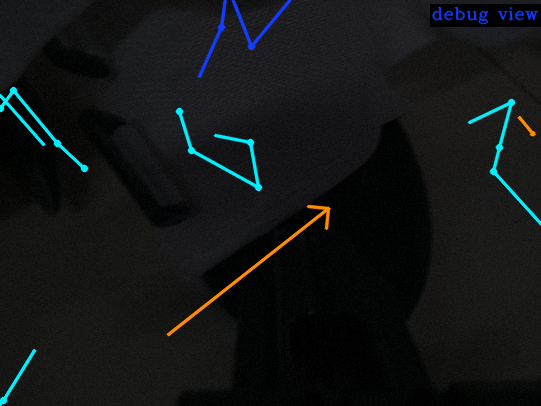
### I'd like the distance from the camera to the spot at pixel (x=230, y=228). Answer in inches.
3.6

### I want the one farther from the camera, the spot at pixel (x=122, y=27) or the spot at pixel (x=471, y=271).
spot at pixel (x=471, y=271)

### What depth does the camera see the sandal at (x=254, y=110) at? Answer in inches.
3.7

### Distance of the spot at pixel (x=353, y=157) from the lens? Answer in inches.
3.9

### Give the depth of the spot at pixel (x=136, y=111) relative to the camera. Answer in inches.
3.7

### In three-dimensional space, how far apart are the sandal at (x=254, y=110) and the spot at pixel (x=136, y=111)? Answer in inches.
1.3

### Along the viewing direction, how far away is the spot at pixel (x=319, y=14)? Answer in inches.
4.0

